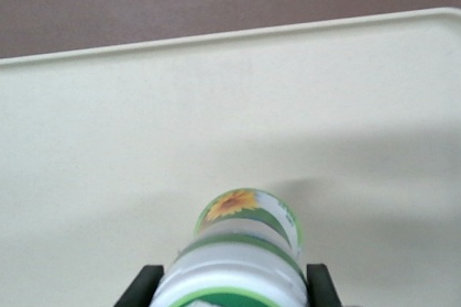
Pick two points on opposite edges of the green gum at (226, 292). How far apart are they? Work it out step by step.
Actual span ~ 4.5 cm
Edge pixels: (155, 292), (306, 292)
Span in pixels = 306 - 155 = 151 px
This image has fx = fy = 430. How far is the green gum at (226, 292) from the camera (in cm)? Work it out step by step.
Depth = focal length * actual span / span in pixels = 430 * 4.5 / 151 = 12.8 cm
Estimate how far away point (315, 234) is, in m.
0.278
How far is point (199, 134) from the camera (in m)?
0.273
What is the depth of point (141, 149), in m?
0.276
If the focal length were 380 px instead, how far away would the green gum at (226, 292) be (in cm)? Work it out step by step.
Depth = focal length * actual span / span in pixels = 380 * 4.5 / 151 = 11.3 cm
